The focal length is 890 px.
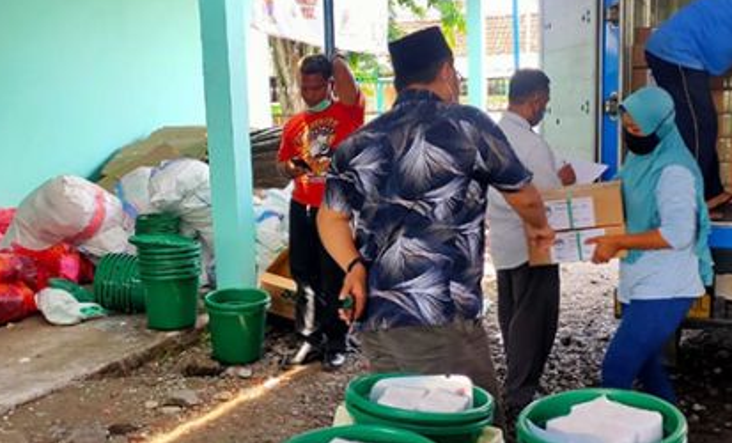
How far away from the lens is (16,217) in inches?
279

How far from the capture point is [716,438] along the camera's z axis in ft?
13.5

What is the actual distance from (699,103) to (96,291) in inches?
167

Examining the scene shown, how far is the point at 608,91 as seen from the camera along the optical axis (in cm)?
460

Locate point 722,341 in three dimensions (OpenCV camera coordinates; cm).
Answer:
(238, 80, 579)

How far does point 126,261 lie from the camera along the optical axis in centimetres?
638

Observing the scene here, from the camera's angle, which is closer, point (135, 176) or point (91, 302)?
point (91, 302)

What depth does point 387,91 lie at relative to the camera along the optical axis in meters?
23.1

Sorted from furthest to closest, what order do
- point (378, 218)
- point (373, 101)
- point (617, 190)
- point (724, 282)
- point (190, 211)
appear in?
point (373, 101), point (190, 211), point (724, 282), point (617, 190), point (378, 218)

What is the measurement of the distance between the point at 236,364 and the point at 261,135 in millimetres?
3875

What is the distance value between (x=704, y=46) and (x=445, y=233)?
2.53 m

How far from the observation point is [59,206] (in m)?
6.88

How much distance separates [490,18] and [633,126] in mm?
26347

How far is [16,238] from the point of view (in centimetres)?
702

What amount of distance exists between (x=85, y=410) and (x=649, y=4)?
406cm

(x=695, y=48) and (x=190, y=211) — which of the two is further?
(x=190, y=211)

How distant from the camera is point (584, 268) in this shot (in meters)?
8.51

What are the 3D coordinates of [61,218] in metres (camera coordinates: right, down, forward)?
(-2.27, -0.02, 6.87)

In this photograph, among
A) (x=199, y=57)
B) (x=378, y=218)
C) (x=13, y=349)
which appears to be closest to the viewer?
(x=378, y=218)

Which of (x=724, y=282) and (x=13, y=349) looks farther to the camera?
(x=13, y=349)

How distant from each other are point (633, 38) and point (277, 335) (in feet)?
9.76

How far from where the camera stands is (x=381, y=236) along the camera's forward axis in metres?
2.66

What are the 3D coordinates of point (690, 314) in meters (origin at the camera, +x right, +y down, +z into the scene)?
(1.63, 0.47, 4.37)
